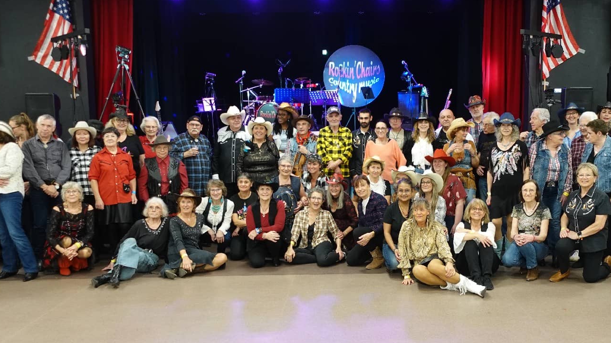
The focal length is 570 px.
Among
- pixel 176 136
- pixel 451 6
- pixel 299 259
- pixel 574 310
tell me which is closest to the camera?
pixel 574 310

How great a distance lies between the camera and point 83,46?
8317 mm

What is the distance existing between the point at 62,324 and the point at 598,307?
380 cm

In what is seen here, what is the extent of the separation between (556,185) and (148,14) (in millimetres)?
7827

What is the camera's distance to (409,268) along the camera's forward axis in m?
4.78

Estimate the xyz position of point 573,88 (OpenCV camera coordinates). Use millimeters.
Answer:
(3597, -1113, 7441)

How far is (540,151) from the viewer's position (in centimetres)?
522

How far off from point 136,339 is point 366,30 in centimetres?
949

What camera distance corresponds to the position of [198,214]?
5.71 metres

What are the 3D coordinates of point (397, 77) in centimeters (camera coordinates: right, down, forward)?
(200, -203, 1228)

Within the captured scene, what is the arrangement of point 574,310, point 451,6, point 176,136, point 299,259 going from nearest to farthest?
1. point 574,310
2. point 299,259
3. point 176,136
4. point 451,6

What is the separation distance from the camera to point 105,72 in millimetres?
8998

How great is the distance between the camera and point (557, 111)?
25.4ft

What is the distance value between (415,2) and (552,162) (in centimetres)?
707

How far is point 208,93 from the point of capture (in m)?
12.5

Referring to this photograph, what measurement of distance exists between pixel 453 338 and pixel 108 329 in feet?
7.41

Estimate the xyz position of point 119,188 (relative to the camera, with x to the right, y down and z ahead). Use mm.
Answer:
(-1788, 172, 5719)

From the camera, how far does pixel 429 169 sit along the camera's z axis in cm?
602

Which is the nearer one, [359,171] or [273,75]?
[359,171]

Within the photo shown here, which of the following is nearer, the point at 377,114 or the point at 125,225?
the point at 125,225

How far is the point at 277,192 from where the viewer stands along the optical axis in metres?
6.02

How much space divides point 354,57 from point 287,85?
197cm

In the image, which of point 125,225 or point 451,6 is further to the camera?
point 451,6
